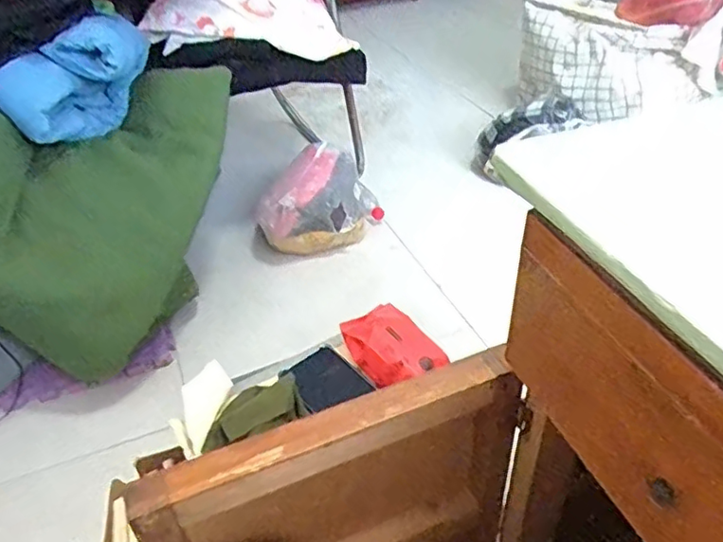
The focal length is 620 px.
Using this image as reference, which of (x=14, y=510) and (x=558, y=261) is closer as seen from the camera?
(x=558, y=261)

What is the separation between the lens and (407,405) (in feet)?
1.612

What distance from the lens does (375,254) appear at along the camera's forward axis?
156.3 centimetres

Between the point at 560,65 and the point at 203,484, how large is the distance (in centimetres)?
177.3

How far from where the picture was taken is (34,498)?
1.114 meters

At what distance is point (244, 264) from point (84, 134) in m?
0.458

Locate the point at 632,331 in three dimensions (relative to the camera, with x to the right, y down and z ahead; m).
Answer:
(0.146, 0.032, 0.332)

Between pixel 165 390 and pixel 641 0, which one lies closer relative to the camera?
pixel 165 390

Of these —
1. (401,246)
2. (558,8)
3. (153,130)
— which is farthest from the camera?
(558,8)

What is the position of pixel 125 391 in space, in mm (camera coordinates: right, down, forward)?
(-468, 239, 1220)

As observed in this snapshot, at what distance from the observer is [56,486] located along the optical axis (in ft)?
3.703

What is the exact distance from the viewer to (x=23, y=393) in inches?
47.81

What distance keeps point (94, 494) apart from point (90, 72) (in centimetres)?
82.4

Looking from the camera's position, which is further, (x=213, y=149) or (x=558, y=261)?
(x=213, y=149)

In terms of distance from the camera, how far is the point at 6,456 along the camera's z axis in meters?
1.114

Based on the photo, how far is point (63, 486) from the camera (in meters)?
1.131

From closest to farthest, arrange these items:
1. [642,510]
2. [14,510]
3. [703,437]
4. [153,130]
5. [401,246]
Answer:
1. [703,437]
2. [642,510]
3. [14,510]
4. [153,130]
5. [401,246]

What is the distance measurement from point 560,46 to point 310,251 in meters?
1.000

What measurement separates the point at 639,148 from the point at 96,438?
1.091 metres

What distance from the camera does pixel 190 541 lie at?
0.469m

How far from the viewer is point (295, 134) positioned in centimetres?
214.9

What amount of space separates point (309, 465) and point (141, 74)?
45.71 inches

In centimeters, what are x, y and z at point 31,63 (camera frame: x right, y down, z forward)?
(-60.3, -37.8, 112.5)
